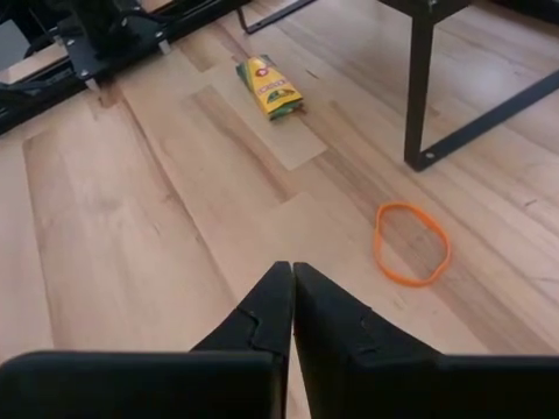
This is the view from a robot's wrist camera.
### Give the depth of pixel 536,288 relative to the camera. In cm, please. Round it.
24 cm

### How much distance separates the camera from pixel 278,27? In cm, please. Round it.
47 cm

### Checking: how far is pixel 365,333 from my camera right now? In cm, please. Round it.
7 cm

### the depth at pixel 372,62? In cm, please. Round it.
40 cm

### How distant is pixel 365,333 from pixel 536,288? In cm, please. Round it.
22 cm

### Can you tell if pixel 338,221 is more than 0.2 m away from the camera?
yes

